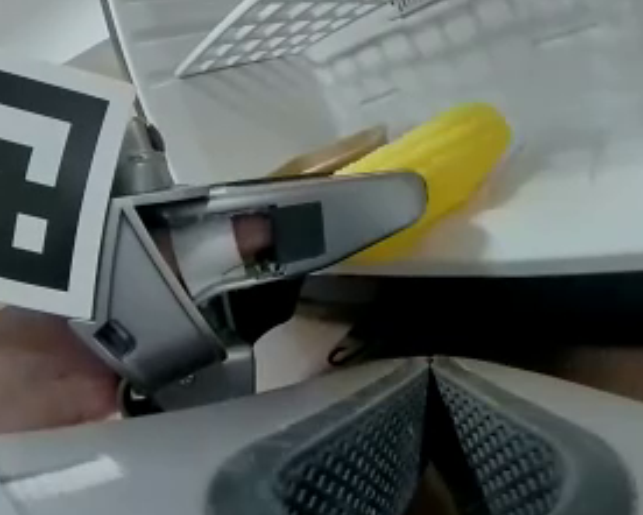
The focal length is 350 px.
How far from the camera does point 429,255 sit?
175 millimetres

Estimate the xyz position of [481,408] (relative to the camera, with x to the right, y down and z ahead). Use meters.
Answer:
(0.038, 0.041, 0.084)

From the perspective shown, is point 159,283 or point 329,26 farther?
point 329,26

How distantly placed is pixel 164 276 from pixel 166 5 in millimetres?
327

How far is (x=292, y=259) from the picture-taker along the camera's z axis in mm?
133

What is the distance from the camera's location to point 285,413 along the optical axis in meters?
0.086

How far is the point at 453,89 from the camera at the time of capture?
301mm

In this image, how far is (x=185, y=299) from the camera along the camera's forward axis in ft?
0.342

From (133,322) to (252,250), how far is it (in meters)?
0.046

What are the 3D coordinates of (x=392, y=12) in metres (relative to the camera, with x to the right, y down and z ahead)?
(0.061, -0.249, 0.301)

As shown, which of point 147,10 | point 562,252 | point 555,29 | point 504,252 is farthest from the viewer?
point 147,10

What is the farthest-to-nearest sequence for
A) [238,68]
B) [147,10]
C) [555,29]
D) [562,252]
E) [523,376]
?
[238,68] → [147,10] → [555,29] → [562,252] → [523,376]

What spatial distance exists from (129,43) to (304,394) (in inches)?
13.16

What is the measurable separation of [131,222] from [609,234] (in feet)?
0.530

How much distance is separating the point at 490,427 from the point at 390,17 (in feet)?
1.207

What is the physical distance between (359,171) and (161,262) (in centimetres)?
9.3

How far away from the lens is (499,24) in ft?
0.773

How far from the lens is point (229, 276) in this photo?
0.130 m

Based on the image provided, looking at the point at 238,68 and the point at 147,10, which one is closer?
the point at 147,10

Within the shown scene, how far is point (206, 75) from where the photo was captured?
0.326 m

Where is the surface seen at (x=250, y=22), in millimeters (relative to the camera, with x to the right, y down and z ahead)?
(-63, -170, 233)

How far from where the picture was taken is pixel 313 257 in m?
0.136

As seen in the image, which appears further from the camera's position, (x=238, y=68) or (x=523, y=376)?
(x=238, y=68)
